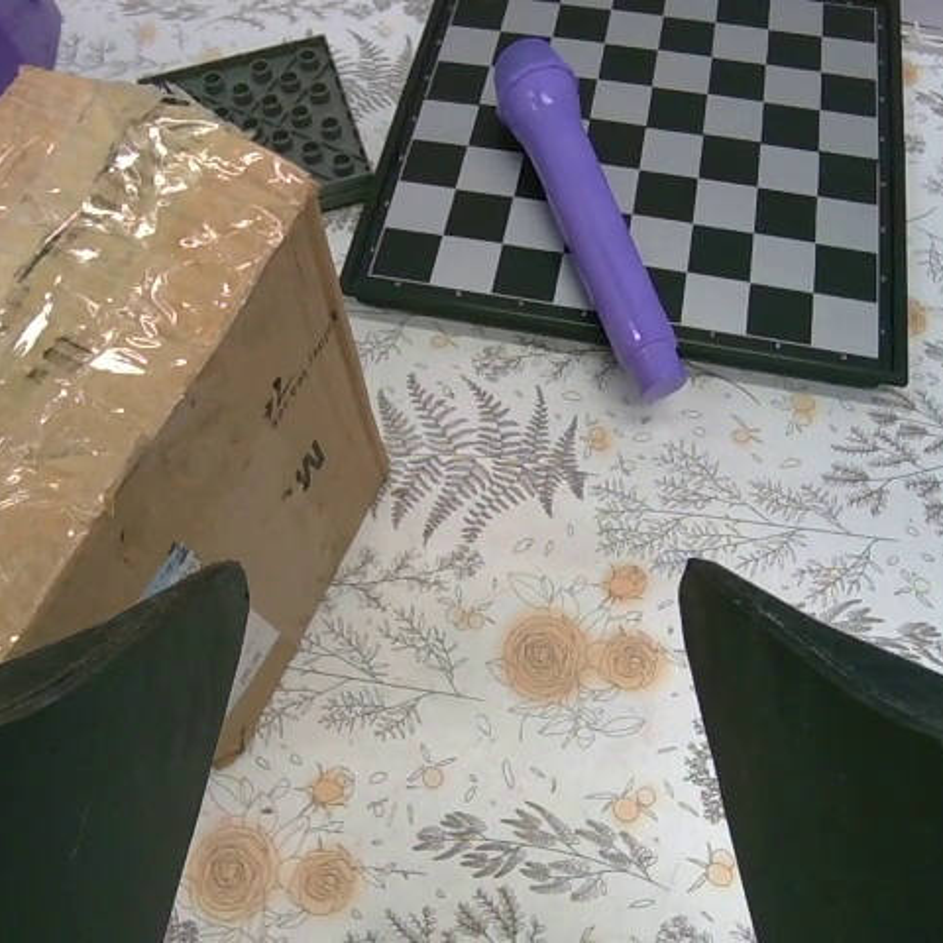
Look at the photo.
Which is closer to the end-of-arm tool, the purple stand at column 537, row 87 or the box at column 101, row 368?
the box
